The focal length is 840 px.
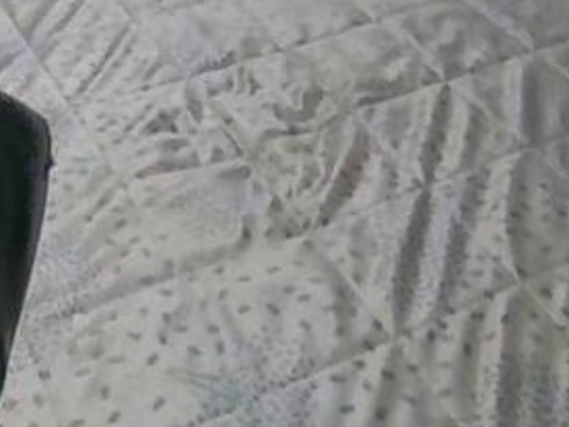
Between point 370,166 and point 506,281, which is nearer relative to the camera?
point 506,281

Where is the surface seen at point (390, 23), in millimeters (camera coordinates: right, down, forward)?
(92, -164, 718)

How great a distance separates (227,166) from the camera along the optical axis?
1.942ft

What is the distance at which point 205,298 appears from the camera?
1.690ft

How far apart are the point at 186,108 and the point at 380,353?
24.7 cm

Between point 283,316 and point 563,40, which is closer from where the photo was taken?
point 283,316

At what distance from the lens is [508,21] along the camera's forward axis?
0.73 meters

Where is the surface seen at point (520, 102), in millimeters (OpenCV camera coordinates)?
(183, -86, 653)

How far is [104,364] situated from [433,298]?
0.20m

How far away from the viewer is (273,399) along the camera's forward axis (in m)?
0.47

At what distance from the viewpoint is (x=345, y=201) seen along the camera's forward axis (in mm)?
575

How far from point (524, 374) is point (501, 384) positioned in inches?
0.63

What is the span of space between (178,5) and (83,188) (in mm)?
231

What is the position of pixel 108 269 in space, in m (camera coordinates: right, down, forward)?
(-0.110, 0.034, 0.527)

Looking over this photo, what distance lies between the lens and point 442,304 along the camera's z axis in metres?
0.52

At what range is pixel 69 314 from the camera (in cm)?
50.3

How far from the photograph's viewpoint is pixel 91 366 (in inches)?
18.91

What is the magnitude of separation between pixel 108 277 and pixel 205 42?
25.0cm

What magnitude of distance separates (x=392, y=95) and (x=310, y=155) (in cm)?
9.6

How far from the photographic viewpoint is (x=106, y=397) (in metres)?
0.47

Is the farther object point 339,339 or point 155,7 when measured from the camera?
point 155,7

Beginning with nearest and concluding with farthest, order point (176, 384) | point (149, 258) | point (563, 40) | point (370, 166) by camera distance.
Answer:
1. point (176, 384)
2. point (149, 258)
3. point (370, 166)
4. point (563, 40)

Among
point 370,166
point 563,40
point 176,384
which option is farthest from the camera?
point 563,40
